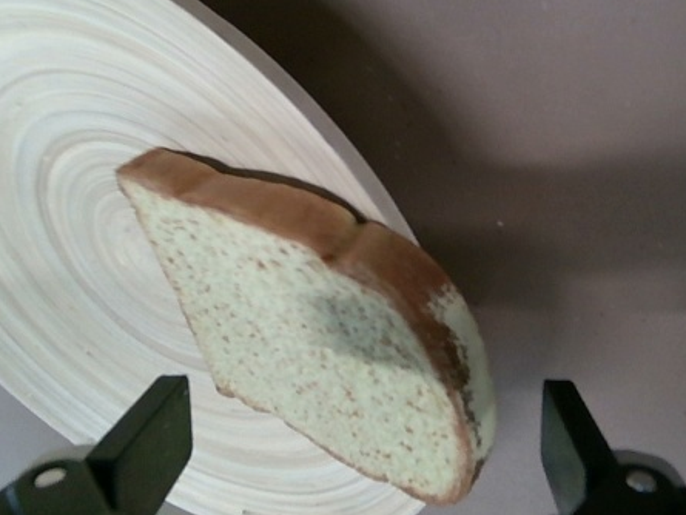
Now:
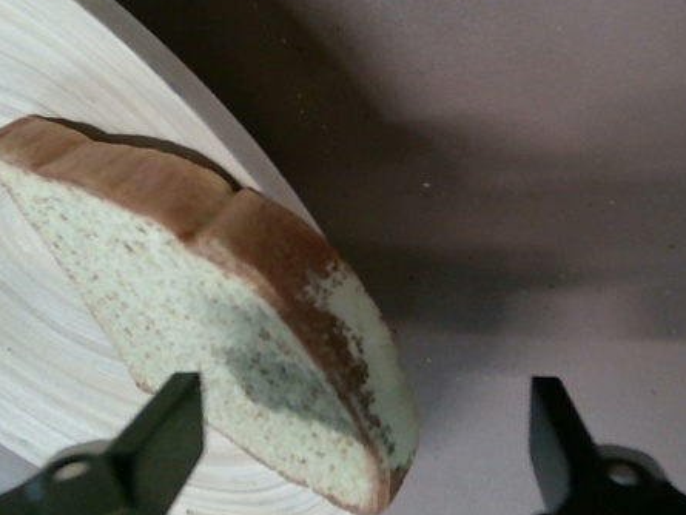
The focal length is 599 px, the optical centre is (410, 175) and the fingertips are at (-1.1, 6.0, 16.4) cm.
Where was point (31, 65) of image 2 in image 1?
[173, 107]
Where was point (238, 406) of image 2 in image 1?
[332, 406]
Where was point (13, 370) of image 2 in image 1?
[88, 373]
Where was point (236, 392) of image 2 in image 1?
[335, 393]
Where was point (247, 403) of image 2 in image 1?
[344, 402]
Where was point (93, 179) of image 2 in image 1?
[239, 207]
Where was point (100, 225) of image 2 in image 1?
[235, 245]
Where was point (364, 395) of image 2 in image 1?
[466, 393]
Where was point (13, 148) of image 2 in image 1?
[153, 176]
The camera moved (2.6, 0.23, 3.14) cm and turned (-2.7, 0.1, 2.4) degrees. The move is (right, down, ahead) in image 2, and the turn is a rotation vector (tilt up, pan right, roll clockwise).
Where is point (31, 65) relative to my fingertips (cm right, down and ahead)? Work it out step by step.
Match in image 1: (173, 107)
Lens distortion: small
With the camera's turn undone = (173, 107) rotated by (2.7, -0.1, -2.4) degrees = (167, 88)
Disparity in x = 167 − 31 = 136 px
Pixels from centre = 167 − 410 = -243 px
Depth = (focal length × move right − pixels from centre × move ahead) / disparity = (599 × 2.6 − (-243) × 3.14) / 136 = (1557.4 − (-763.02)) / 136 = 2320.42 / 136 = 17.1 cm
Right of the camera ≈ -11.0 cm
Down from the camera ≈ -3.2 cm
Offset = (right, down, depth) − fingertips = (-11.0, -3.2, 17.1) − (-1.1, 6.0, 16.4) = (-9.9, -9.2, 0.7) cm
Would closing now pinch that exact spot? no
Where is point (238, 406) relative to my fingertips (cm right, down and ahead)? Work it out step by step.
Match in image 1: (332, 406)
Lens distortion: small
With the camera's turn undone = (332, 406) rotated by (2.7, -0.1, -2.4) degrees = (341, 377)
Disparity in x = 341 − 238 = 103 px
Pixels from centre = 341 − 410 = -69 px
Depth = (focal length × move right − pixels from centre × move ahead) / disparity = (599 × 2.6 − (-69) × 3.14) / 103 = (1557.4 − (-216.66)) / 103 = 1774.06 / 103 = 17.2 cm
Right of the camera = (x − centre x) × depth / focal length = (238 − 410) × 17.2 / 599 = -4.9 cm
Down from the camera = (y − centre y) × depth / focal length = (406 − 175) × 17.2 / 599 = 6.6 cm
Offset = (right, down, depth) − fingertips = (-4.9, 6.6, 17.2) − (-1.1, 6.0, 16.4) = (-3.8, 0.6, 0.8) cm
Would closing now pinch that exact spot? maybe
